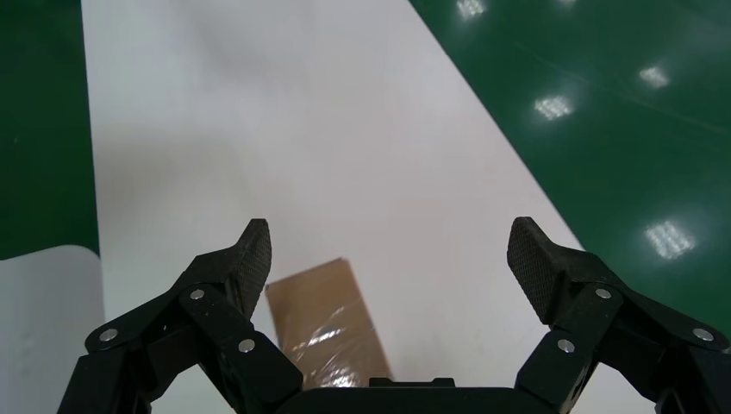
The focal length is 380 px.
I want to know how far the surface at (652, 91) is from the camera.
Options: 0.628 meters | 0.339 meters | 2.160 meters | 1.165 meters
0.628 meters
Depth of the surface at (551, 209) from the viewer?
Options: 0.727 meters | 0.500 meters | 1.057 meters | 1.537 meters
0.500 meters
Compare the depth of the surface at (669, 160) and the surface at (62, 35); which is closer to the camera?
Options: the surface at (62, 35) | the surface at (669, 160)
the surface at (669, 160)
